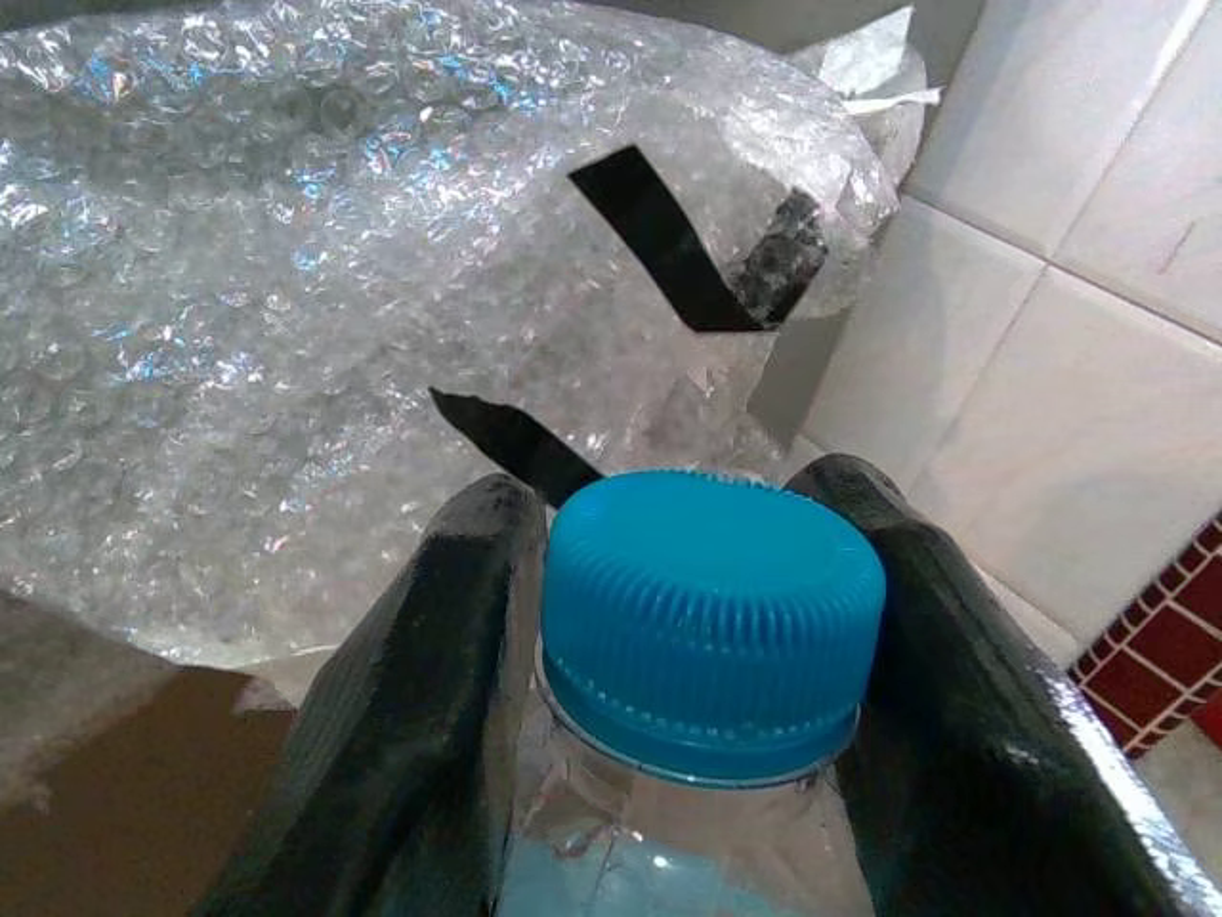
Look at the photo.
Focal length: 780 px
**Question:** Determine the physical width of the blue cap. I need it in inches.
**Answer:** 1.2 in

